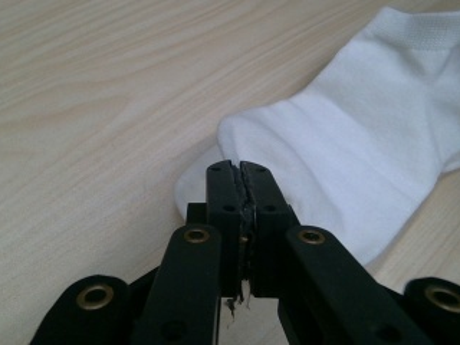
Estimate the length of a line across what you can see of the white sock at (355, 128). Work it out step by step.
Physical span ≈ 8.4 cm
Edge pixels: (319, 76), (413, 212)
Span in the image = √((413 - 319)² + (212 - 76)²) = 165 px
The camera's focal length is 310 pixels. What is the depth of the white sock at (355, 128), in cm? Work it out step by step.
Depth = focal length · physical span / span in the image = 310 · 8.4 / 165 = 15.8 cm
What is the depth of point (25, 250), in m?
0.129
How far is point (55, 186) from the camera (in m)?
0.143
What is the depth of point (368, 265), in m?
0.134
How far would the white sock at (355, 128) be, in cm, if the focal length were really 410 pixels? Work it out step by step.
Depth = focal length · physical span / span in the image = 410 · 8.4 / 165 = 20.9 cm
